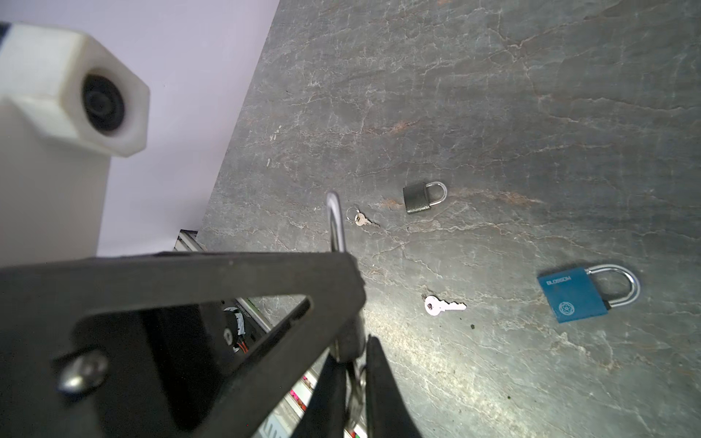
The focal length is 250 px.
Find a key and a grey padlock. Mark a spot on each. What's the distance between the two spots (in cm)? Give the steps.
Key: pixel (434, 304), depth: about 27.5 cm
Grey padlock: pixel (417, 203), depth: about 29.4 cm
Difference across the image: about 10.8 cm
Depth difference = 29.4 - 27.5 = 1.9 cm
Straight-line distance = sqrt(difference across the image^2 + depth difference^2) = sqrt(10.8^2 + 1.9^2) = 11.0 cm
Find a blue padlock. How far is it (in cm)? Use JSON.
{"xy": [575, 300], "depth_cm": 20.6}
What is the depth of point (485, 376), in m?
0.241
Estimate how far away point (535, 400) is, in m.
0.219
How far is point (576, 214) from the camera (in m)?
0.225
